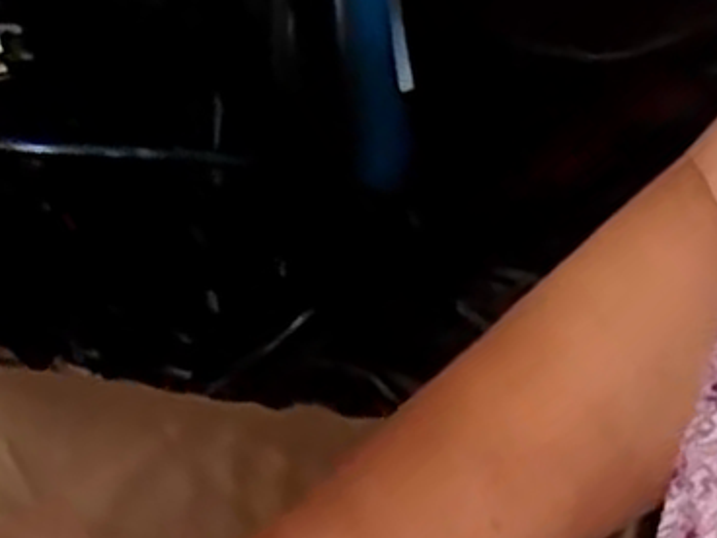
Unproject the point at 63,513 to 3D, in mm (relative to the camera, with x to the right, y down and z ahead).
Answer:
(-94, 78, 428)

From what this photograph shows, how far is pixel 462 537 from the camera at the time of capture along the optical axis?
360mm

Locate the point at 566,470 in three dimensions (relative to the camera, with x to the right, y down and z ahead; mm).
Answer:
(57, 55, 365)

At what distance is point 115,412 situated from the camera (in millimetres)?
461

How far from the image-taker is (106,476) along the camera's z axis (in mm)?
437

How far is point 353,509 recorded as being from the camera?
1.180 ft

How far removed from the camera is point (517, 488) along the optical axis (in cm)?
36.3

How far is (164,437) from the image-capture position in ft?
1.488

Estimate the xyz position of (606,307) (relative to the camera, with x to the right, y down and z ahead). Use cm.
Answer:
(7.1, 1.1, 37.9)

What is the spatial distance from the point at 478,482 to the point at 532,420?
0.023m

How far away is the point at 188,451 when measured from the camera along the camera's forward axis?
451 millimetres

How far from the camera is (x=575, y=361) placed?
0.373m

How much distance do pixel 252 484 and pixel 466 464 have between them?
0.339 ft

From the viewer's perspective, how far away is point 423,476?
0.364 metres
